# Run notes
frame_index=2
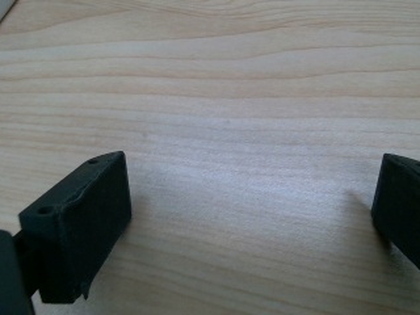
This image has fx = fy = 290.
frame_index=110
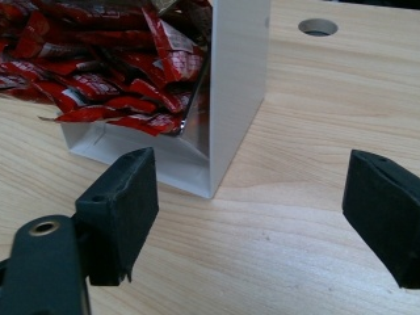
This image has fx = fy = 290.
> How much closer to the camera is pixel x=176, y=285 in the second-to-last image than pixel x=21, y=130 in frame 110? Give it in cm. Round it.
19
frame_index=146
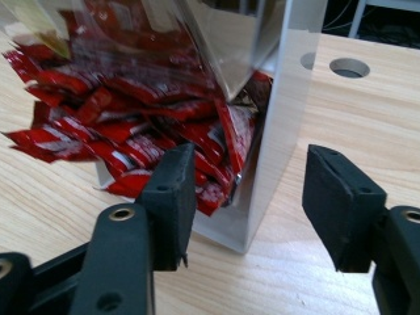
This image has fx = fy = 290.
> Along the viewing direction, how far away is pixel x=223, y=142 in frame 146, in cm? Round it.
14
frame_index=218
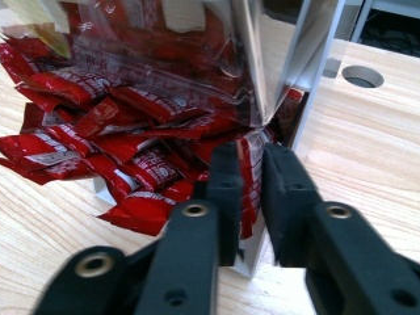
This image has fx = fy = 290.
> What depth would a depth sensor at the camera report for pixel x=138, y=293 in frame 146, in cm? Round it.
5
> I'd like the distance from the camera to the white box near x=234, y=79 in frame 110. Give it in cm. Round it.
18
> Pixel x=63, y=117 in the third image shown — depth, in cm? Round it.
17
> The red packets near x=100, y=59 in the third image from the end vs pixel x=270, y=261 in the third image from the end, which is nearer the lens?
red packets near x=100, y=59 in the third image from the end
